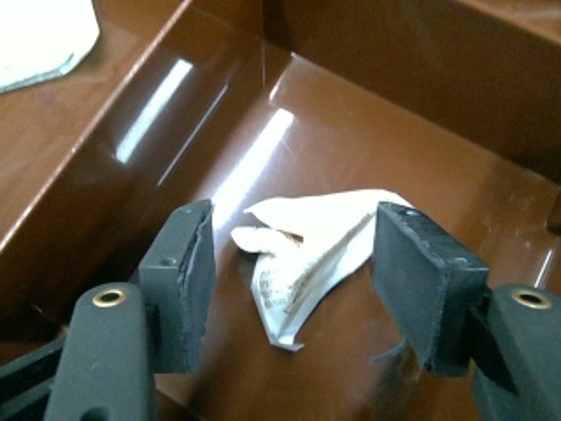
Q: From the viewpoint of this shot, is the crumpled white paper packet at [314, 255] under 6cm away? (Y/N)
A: N.
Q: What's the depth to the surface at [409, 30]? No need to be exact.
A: It's about 11cm away.
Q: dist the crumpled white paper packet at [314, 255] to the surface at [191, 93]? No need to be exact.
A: Roughly 6cm.
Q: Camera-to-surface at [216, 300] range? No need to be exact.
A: I'd estimate 12cm.
